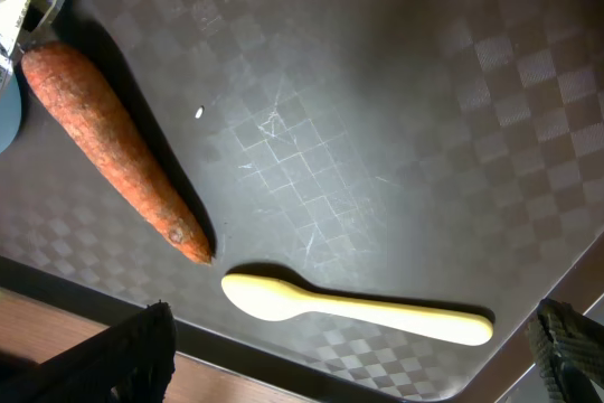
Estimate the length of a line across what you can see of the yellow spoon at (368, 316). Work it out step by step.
Physical span ≈ 15.8 cm
Opposite edges: (224, 291), (489, 338)
Span in pixels = √((489 − 224)² + (338 − 291)²) = 269 px
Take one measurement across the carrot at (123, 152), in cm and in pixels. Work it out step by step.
Physical span ≈ 2.4 cm
Opposite edges: (100, 172), (141, 138)
Span in pixels = √((141 − 100)² + (172 − 138)²) = 53 px
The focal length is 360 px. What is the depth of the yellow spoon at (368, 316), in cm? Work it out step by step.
Depth = focal length × physical span / span in pixels = 360 × 15.8 / 269 = 21.1 cm
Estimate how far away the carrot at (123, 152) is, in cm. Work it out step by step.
Depth = focal length × physical span / span in pixels = 360 × 2.4 / 53 = 16.3 cm
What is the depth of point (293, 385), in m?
0.25
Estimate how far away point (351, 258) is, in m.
0.20
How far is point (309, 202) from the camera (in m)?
0.19
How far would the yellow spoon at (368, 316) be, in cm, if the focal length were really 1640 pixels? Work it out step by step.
Depth = focal length × physical span / span in pixels = 1640 × 15.8 / 269 = 96.3 cm
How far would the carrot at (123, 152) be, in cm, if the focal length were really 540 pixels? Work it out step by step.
Depth = focal length × physical span / span in pixels = 540 × 2.4 / 53 = 24.5 cm
